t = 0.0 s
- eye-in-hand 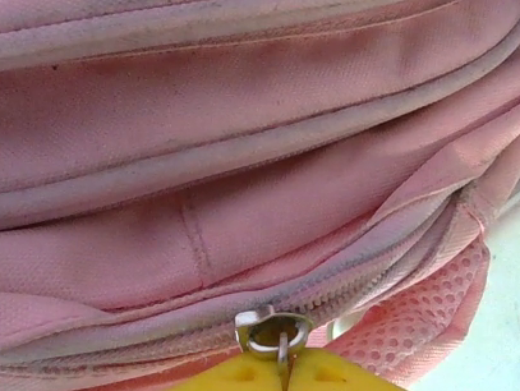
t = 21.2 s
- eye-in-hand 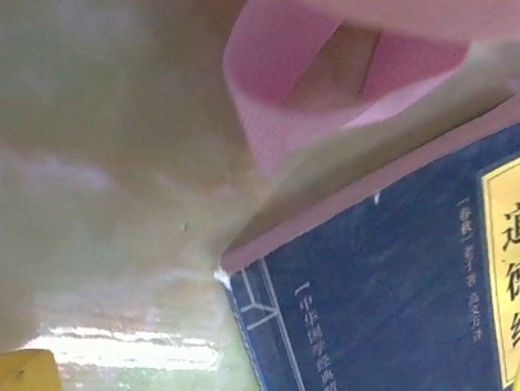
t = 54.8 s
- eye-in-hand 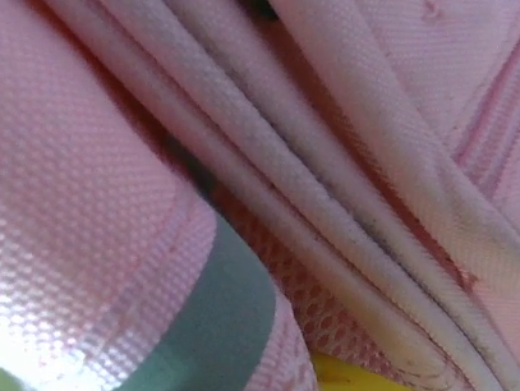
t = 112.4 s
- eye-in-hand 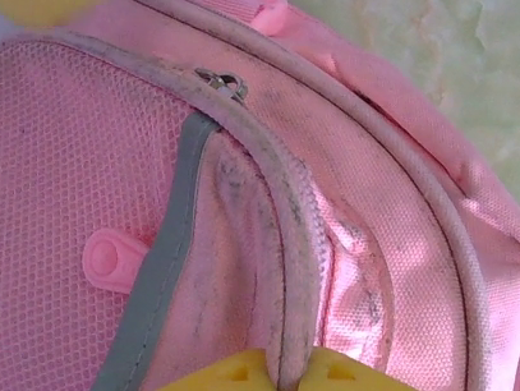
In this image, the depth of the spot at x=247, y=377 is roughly 0.080 m.
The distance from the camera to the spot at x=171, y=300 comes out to 0.108 m.
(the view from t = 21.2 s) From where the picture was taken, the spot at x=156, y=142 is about 0.108 m away.
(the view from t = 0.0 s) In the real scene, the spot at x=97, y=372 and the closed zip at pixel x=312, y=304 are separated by 0.048 m, point to point.
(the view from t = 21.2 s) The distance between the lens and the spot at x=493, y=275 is 0.172 m.
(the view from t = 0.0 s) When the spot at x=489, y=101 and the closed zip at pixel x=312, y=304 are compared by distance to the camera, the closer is the closed zip at pixel x=312, y=304.
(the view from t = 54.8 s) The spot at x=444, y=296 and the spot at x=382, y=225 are 0.021 m apart.
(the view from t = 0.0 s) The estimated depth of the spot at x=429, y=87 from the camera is 0.127 m.
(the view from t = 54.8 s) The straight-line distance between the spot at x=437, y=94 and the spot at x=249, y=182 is 0.043 m.
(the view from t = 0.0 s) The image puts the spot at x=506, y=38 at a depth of 0.139 m.
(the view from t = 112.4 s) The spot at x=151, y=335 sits 0.107 m from the camera.
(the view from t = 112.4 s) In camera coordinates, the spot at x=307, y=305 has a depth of 0.081 m.
